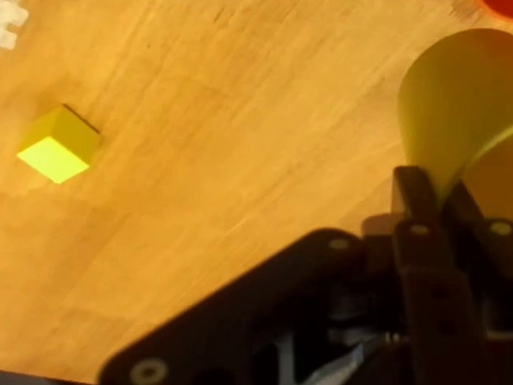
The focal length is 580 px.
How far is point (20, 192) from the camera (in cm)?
42.4
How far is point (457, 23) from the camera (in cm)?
36.8
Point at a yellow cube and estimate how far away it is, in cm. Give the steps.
Pixel: (60, 141)
Edge pixels: (32, 124), (88, 166)
Apparent span = sqrt((88 - 32)^2 + (166 - 124)^2) = 70 px
Real span: about 4.4 cm
Distance from the camera = focal length * real span / apparent span = 580 * 4.4 / 70 = 36.5 cm
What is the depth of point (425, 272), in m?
0.104
